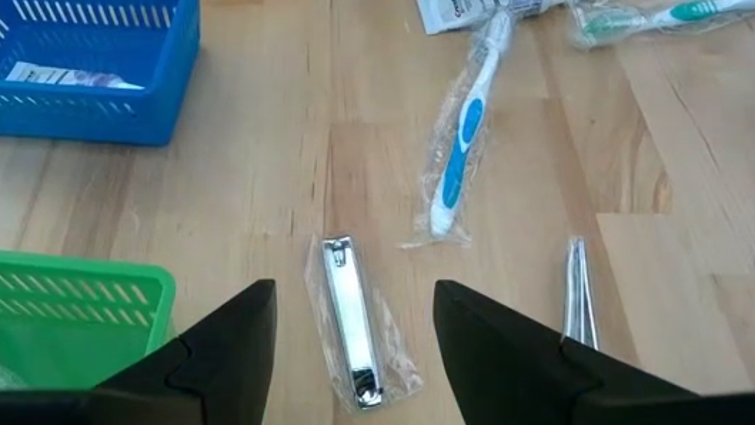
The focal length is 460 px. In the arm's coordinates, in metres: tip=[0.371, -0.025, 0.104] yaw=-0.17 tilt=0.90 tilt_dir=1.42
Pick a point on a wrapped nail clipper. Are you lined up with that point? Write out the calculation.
Wrapped nail clipper: at (350, 337)
Where the gripper would land if it went straight down: (345, 397)
Gap right in the image ≈ 0.003 m
Gap up in the image ≈ 0.024 m
Image right, in the arm's axes = (cos(yaw), sin(yaw)) = (cos(-0.17), sin(-0.17)) = (0.986, -0.169)
Image up, in the arm's axes = (-sin(yaw), cos(yaw)) = (0.169, 0.986)
Move = gap right * image right + gap up * image up = 0.003 * (0.986, -0.169) + 0.024 * (0.169, 0.986) = (0.007, 0.023) m
New position = tip + move = (0.371, -0.025) + (0.007, 0.023) = (0.378, -0.002) m
Distance to move = sqrt(0.007^2 + 0.023^2) = 0.024 m
Lined up (within 0.02 m)? 0.024 >= 0.02, so no
